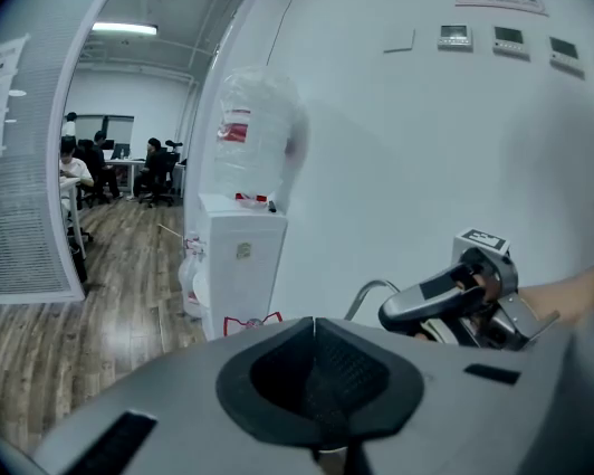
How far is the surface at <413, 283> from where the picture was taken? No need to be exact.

13 inches

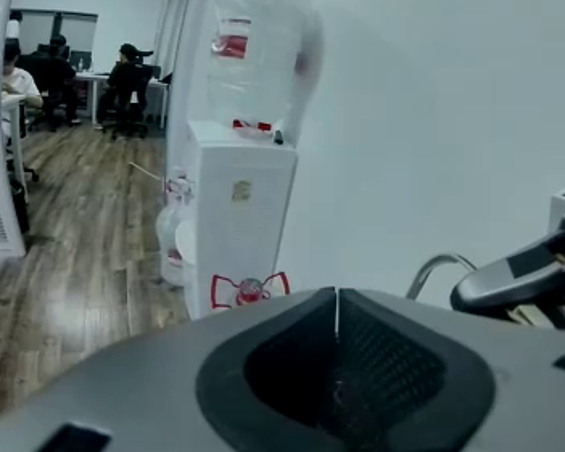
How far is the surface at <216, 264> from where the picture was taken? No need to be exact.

31 inches

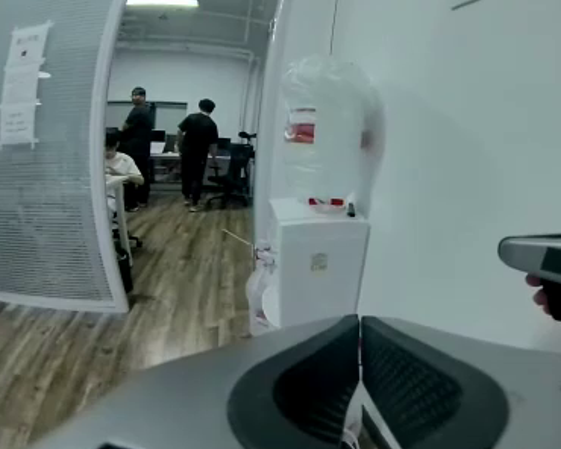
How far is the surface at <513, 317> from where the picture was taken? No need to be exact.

9 inches

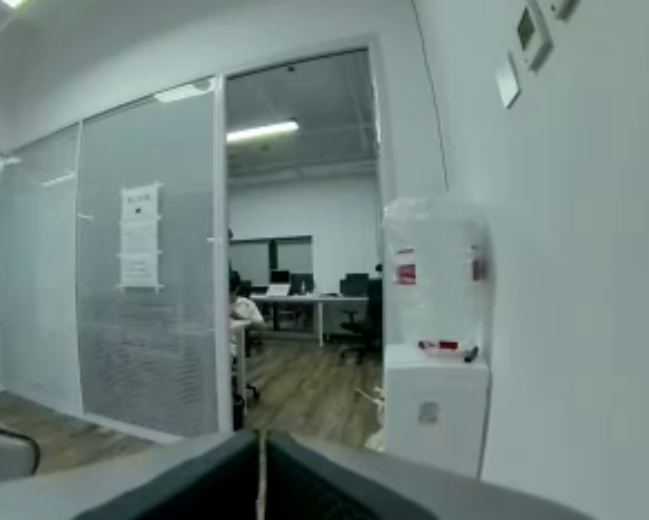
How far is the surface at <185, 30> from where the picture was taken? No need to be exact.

78 inches

